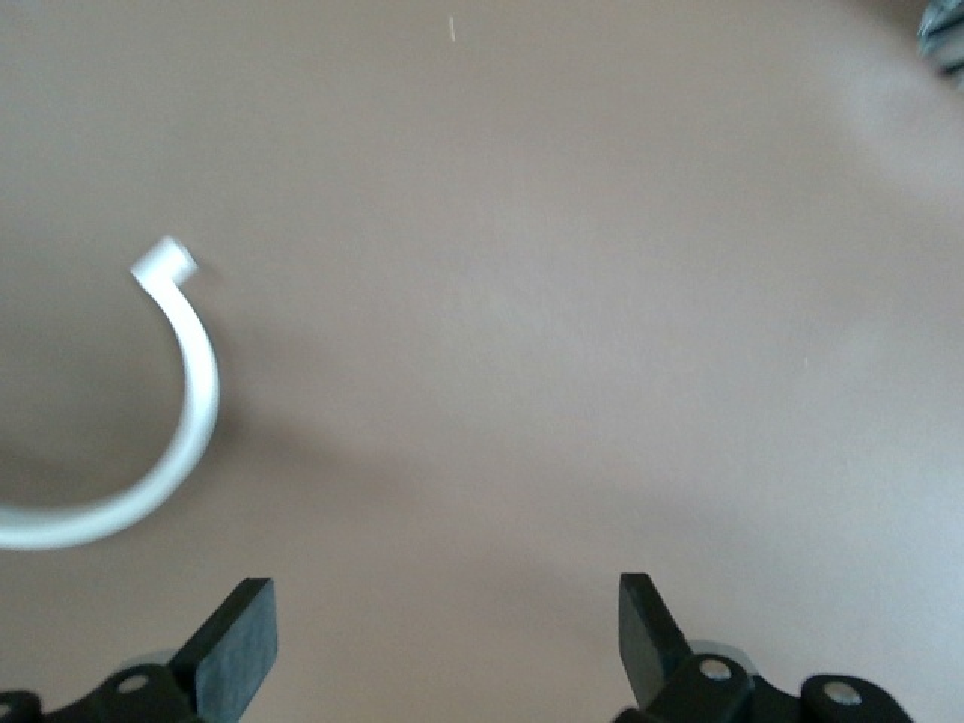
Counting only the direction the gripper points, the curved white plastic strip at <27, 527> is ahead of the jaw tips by 131 millimeters.
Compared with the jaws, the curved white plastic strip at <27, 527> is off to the left.
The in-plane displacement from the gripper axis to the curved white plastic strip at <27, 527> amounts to 226 millimeters to the left and 32 millimeters down.
